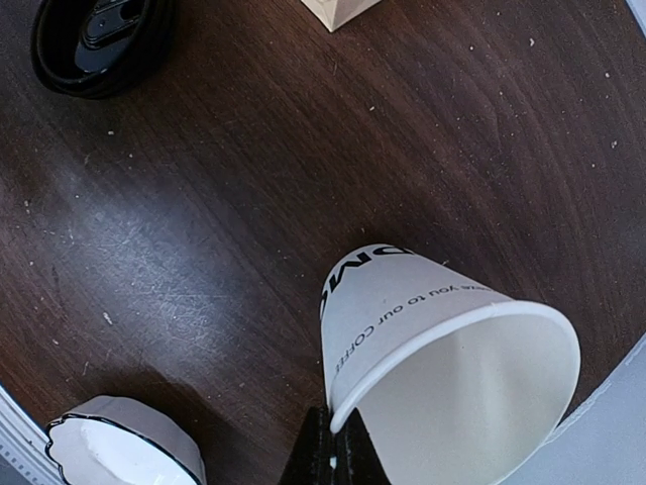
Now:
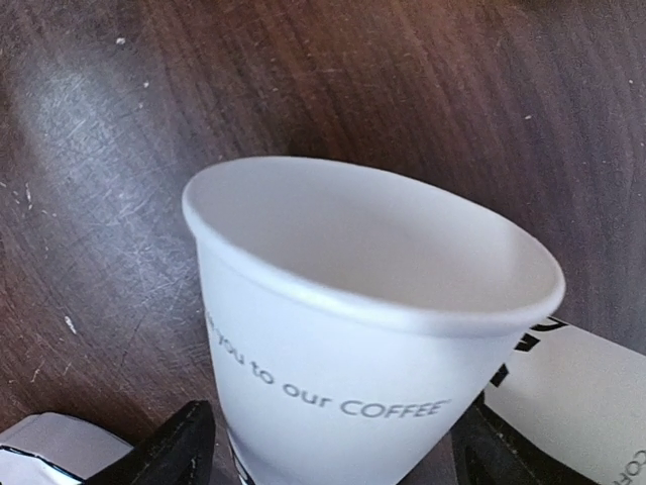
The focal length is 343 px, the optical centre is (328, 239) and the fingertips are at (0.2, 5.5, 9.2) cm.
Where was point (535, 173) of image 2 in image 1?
[390, 145]
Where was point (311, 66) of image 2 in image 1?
[218, 122]
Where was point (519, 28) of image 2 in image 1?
[350, 49]
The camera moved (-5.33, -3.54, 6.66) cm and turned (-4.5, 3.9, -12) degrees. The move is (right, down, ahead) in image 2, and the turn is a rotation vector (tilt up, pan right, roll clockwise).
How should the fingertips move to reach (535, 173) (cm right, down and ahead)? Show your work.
Same point in image 1: (390, 145)
Lens distortion: too large to triangulate
Depth ~ 12.7 cm
Right of the camera ~ 8.9 cm
Down from the camera ~ -2.9 cm
From the fingertips = (right, down, depth) - fingertips = (8.9, -2.9, 12.7) - (0.2, 5.5, 9.2) = (8.7, -8.4, 3.5) cm
Between the fingers? no
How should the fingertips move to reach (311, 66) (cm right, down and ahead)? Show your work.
Same point in image 1: (218, 122)
Lens distortion: too large to triangulate
Depth ~ 10.7 cm
Right of the camera ~ -0.6 cm
Down from the camera ~ -5.9 cm
From the fingertips = (right, down, depth) - fingertips = (-0.6, -5.9, 10.7) - (0.2, 5.5, 9.2) = (-0.8, -11.4, 1.5) cm
Between the fingers? no
